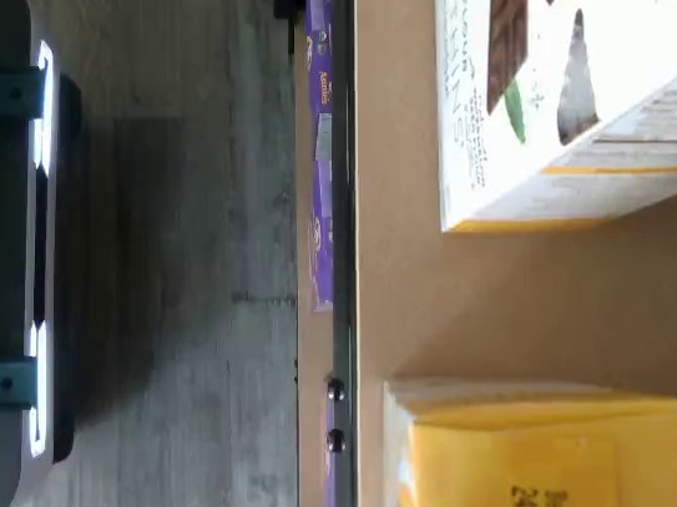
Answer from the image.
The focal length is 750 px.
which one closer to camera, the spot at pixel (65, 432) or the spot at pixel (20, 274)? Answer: the spot at pixel (20, 274)
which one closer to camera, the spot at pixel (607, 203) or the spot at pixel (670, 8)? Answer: the spot at pixel (670, 8)
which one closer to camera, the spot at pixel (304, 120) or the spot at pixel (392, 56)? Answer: the spot at pixel (392, 56)
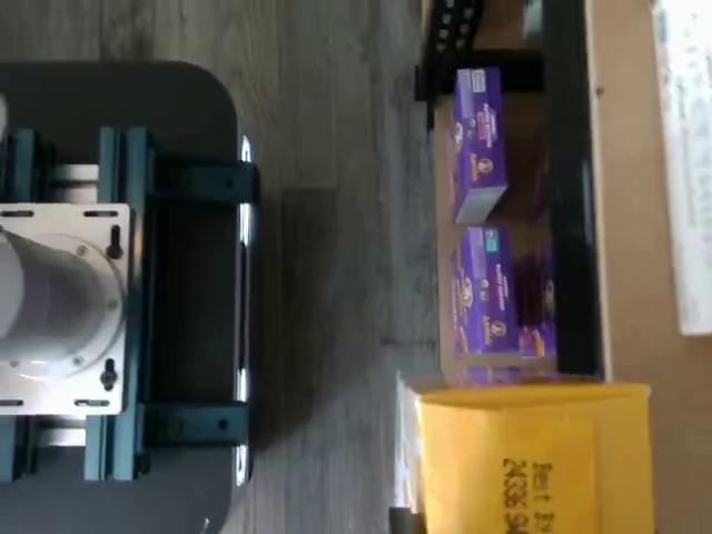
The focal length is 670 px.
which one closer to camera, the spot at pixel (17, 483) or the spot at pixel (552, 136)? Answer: the spot at pixel (552, 136)
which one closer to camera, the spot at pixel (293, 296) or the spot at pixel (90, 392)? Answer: the spot at pixel (90, 392)
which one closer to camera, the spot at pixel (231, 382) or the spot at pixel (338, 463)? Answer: the spot at pixel (231, 382)
